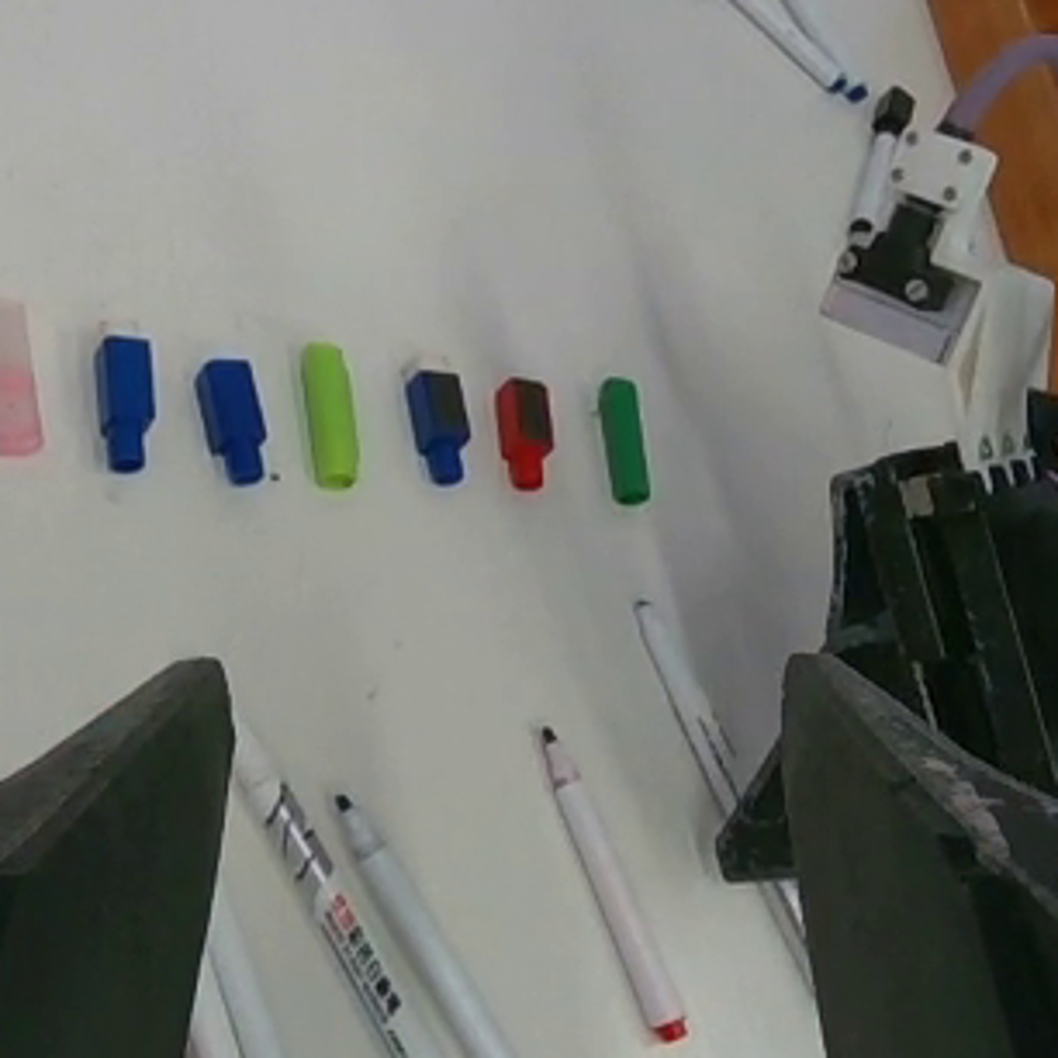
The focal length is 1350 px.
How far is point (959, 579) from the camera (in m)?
0.311
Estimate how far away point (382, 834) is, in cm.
33.6
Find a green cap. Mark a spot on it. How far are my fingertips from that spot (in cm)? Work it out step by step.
Where the fingertips would meet: at (501, 687), depth ~ 14.9 cm
Green cap: at (330, 395), depth ~ 37.7 cm
Forward = object depth - fingertip depth = 37.7 - 14.9 = 22.8 cm
Right of the fingertips ~ -5.1 cm
Down from the fingertips ~ -5.2 cm
Straight-line distance = sqrt(forward**2 + right**2 + down**2) = sqrt(22.8**2 + (-5.1)**2 + (-5.2)**2) = 23.9 cm
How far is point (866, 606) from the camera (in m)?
0.331
